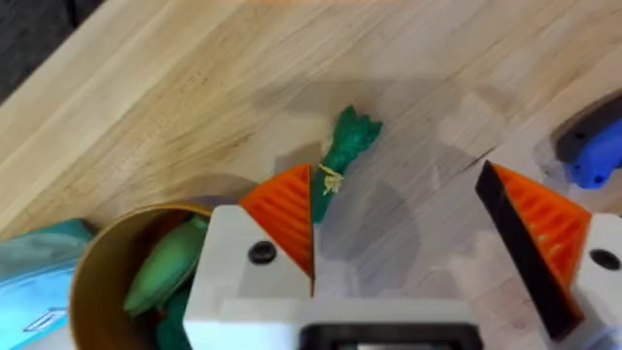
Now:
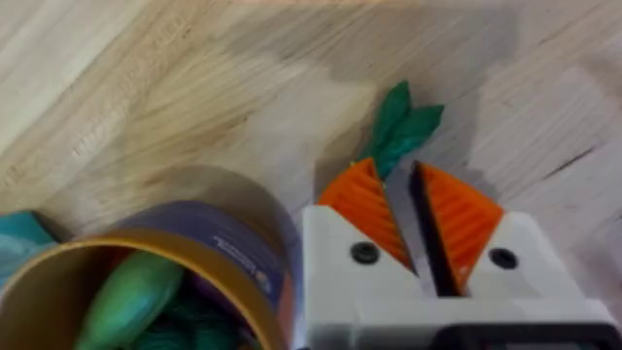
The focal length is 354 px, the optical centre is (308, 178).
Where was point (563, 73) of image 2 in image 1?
[464, 98]
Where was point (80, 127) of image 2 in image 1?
[123, 151]
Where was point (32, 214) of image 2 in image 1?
[81, 220]
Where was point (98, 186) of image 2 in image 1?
[135, 195]
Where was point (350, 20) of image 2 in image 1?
[317, 69]
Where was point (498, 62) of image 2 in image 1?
[420, 93]
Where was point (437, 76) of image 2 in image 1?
[380, 103]
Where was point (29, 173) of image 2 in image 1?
[82, 188]
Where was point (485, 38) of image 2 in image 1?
[410, 77]
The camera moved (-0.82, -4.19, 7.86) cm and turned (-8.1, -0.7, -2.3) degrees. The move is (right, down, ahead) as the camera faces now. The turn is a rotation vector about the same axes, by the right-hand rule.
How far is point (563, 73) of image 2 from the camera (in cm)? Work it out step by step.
Same point in image 1: (464, 98)
Lens distortion: small
Without the rotation = (464, 98) rotated by (8.1, 0.7, 2.3) degrees = (480, 50)
Shift in x = 480 - 563 = -83 px
Pixels from centre = 480 - 308 = 172 px
Depth = (focal length · move right - pixels from centre · move ahead) / shift = (354 · (-0.82) - 172 · 7.86) / (-83) = (-290.28 - 1351.92) / (-83) = -1642.2 / (-83) = 19.8 cm
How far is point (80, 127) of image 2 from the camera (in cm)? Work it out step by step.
Same point in image 1: (123, 151)
Lens distortion: small
Without the rotation = (123, 151) rotated by (8.1, 0.7, 2.3) degrees = (127, 93)
Shift in x = 127 - 80 = 47 px
Pixels from centre = 127 - 308 = -181 px
Depth = (focal length · move right - pixels from centre · move ahead) / shift = (354 · (-0.82) - (-181) · 7.86) / 47 = (-290.28 - (-1422.66)) / 47 = 1132.38 / 47 = 24.1 cm
